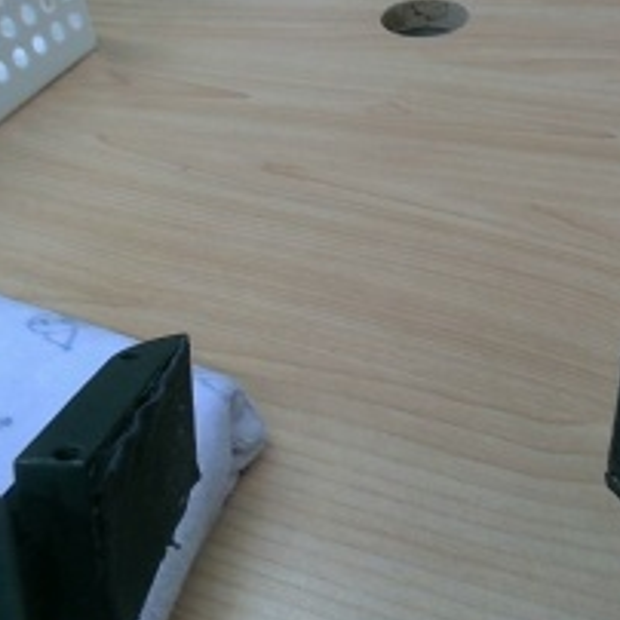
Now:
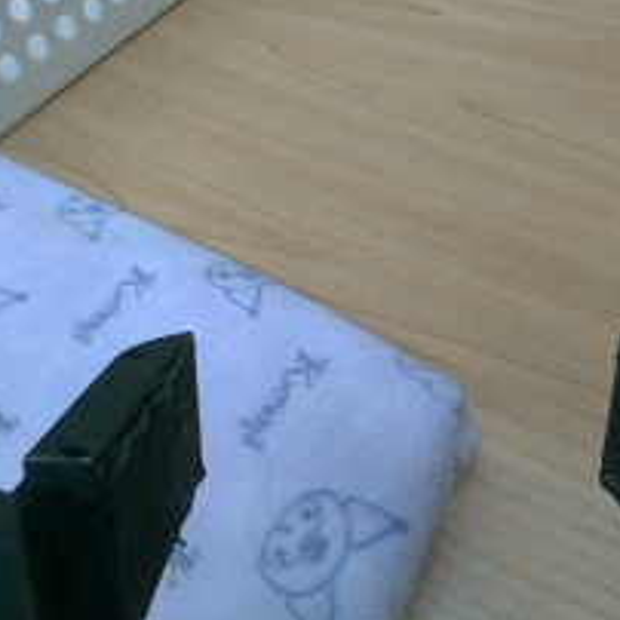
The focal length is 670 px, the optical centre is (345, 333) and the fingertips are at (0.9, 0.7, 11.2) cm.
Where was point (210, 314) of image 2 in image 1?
[30, 353]
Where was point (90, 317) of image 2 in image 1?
out of view
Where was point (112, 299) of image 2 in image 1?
out of view
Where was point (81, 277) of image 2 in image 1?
out of view
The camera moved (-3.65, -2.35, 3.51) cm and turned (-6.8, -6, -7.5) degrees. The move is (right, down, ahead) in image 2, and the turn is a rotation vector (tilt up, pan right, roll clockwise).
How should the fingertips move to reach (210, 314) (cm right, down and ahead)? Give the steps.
In image 1: (30, 353)
Lens distortion: small
Corrected for the turn = (30, 353) rotated by (6.8, 6, 7.5) degrees = (115, 239)
Parallax in x = 115 - 210 = -95 px
Pixels from centre = 115 - 345 = -230 px
Depth = (focal length * move right - pixels from centre * move ahead) / parallax = (670 * (-3.65) - (-230) * 3.51) / (-95) = (-2445.5 - (-807.3)) / (-95) = -1638.2 / (-95) = 17.2 cm
Right of the camera = (x - centre x) * depth / focal length = (210 - 345) * 17.2 / 670 = -3.5 cm
Down from the camera = (y - centre y) * depth / focal length = (314 - 333) * 17.2 / 670 = -0.5 cm
Offset = (right, down, depth) - fingertips = (-3.5, -0.5, 17.2) - (0.9, 0.7, 11.2) = (-4.4, -1.2, 6.0) cm
Would the fingertips close on that exact spot? no
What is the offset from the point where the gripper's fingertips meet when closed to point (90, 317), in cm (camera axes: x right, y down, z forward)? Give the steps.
In image 1: out of view, so can't triangulate
Depth ≈ 17.2 cm
Right of the camera = (x - centre x) * depth / focal length = (90 - 345) * 17.2 / 670 = -6.5 cm
Down from the camera = (y - centre y) * depth / focal length = (317 - 333) * 17.2 / 670 = -0.4 cm
Offset = (right, down, depth) - fingertips = (-6.5, -0.4, 17.2) - (0.9, 0.7, 11.2) = (-7.4, -1.1, 6.0) cm
Would the fingertips close on that exact spot? no
